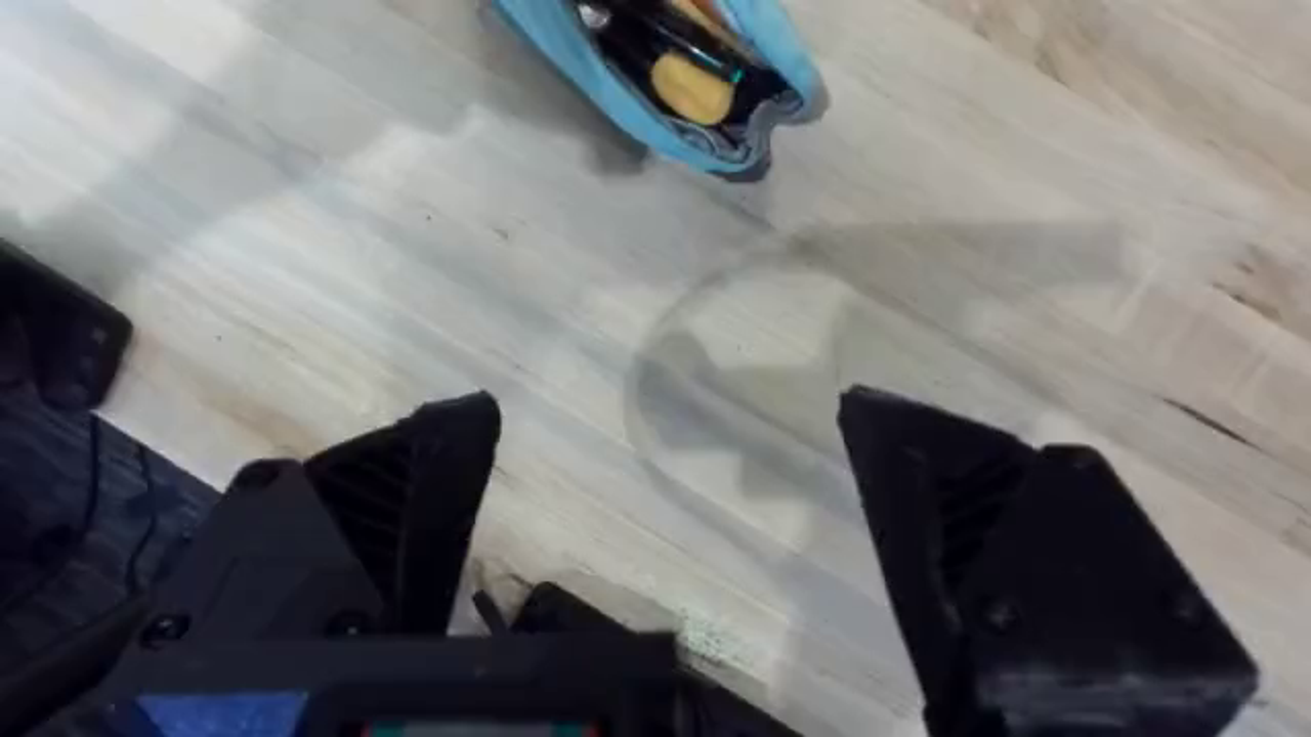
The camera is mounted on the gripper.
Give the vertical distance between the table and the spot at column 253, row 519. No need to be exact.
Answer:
approx. 321 millimetres
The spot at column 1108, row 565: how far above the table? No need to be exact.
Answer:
approx. 328 millimetres
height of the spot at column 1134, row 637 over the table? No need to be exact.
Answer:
approx. 338 millimetres
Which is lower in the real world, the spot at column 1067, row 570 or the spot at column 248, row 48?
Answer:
the spot at column 248, row 48
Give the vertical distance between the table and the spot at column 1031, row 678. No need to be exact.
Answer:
approx. 343 millimetres
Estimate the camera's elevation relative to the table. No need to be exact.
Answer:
approx. 412 millimetres
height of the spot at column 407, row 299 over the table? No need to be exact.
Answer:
approx. 0 millimetres
